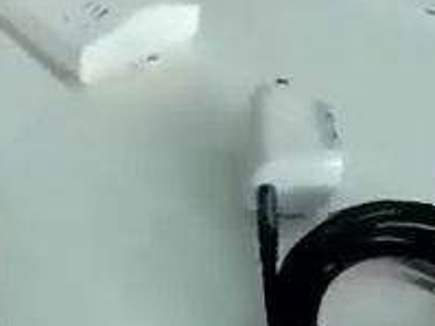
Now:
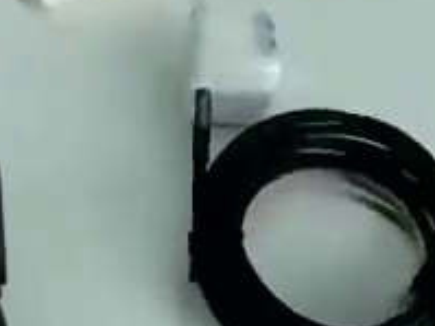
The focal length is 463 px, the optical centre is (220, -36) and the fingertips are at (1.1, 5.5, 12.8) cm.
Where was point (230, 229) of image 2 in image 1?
[311, 325]
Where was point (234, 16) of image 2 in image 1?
[295, 109]
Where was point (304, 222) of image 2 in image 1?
[371, 306]
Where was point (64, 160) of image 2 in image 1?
[113, 246]
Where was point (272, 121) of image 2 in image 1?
[339, 216]
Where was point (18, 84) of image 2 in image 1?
[57, 164]
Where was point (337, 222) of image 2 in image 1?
[401, 304]
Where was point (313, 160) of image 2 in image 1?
[379, 249]
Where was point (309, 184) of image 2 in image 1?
[373, 270]
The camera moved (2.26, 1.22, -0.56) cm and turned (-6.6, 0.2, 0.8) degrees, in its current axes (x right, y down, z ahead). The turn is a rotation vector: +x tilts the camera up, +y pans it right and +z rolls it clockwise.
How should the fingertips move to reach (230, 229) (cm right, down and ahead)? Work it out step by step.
In image 1: (311, 325)
Lens distortion: too large to triangulate
Estimated depth: about 11.5 cm
Right of the camera: about 0.3 cm
Down from the camera: about 7.5 cm
Offset = (right, down, depth) - fingertips = (0.3, 7.5, 11.5) - (1.1, 5.5, 12.8) = (-0.8, 2.0, -1.3) cm
Between the fingers? no
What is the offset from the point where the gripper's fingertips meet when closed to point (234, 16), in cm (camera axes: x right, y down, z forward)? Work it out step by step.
In image 1: (295, 109)
Lens distortion: small
Corrected for the turn = (295, 109) rotated by (6.6, -0.2, -0.8) degrees = (293, 51)
Parallax in x = 293 - 234 = 59 px
Pixels from centre = 293 - 220 = 73 px
Depth = (focal length * move right - pixels from centre * move ahead) / parallax = (463 * 2.26 - 73 * (-0.56)) / 59 = (1046.38 - (-40.88)) / 59 = 1087.26 / 59 = 18.4 cm
Right of the camera = (x - centre x) * depth / focal length = (234 - 220) * 18.4 / 463 = 0.6 cm
Down from the camera = (y - centre y) * depth / focal length = (16 - (-36)) * 18.4 / 463 = 2.1 cm
Offset = (right, down, depth) - fingertips = (0.6, 2.1, 18.4) - (1.1, 5.5, 12.8) = (-0.5, -3.4, 5.6) cm
Between the fingers? no
